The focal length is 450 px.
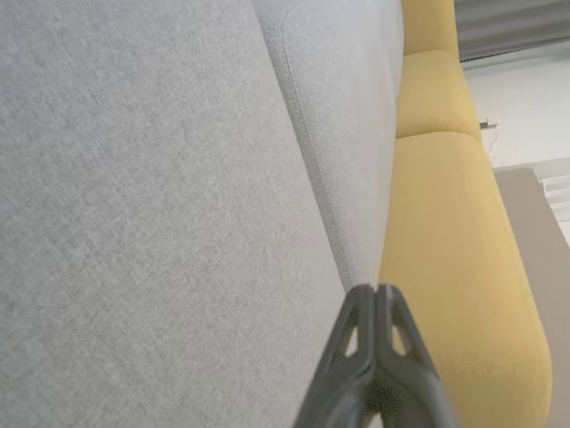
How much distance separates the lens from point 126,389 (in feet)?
0.616

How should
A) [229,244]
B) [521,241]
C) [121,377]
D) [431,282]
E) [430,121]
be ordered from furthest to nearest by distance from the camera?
1. [430,121]
2. [521,241]
3. [431,282]
4. [229,244]
5. [121,377]

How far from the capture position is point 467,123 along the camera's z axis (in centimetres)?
169.9

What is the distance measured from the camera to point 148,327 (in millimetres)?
204

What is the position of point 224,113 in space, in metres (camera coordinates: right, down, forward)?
(-0.036, -0.063, 0.301)

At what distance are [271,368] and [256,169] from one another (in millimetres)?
138

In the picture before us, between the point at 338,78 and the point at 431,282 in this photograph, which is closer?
the point at 338,78

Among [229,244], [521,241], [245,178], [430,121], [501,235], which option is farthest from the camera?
[430,121]

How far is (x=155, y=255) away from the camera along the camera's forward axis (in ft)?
0.706

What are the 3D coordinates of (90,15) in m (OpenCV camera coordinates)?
(-0.078, -0.081, 0.208)

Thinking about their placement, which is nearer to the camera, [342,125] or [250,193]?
[250,193]

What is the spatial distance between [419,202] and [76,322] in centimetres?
115.8

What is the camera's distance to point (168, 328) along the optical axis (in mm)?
214

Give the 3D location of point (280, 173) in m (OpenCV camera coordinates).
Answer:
(-0.002, -0.032, 0.372)

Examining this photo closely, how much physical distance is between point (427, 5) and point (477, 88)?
620 millimetres

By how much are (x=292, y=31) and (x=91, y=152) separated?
19.00 inches

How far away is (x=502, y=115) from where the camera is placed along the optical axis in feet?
7.789

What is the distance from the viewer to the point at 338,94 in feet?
2.326

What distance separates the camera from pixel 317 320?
389 millimetres

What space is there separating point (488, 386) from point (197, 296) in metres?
0.701

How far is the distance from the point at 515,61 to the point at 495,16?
0.445m

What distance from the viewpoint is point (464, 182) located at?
1.267 metres

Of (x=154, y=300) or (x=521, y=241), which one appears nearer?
(x=154, y=300)
